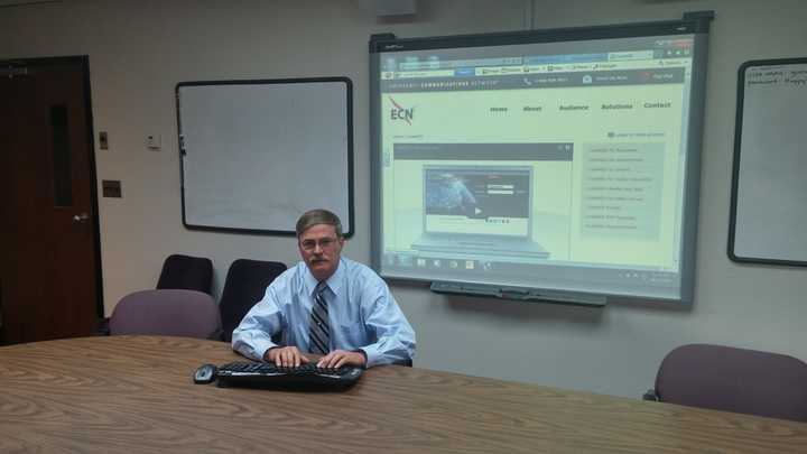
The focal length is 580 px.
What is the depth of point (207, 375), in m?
1.723
